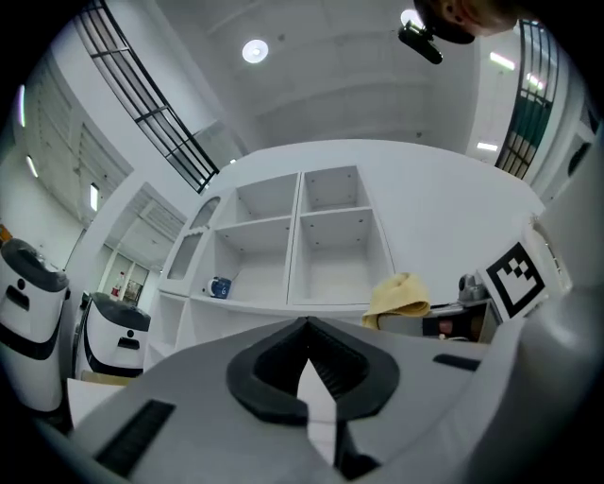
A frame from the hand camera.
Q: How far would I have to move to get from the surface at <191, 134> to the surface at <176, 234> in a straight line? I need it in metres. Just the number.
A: 1.84
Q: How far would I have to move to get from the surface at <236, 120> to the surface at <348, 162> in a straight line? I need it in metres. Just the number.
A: 3.27
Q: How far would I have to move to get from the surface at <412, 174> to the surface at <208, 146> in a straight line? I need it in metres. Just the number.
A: 3.71
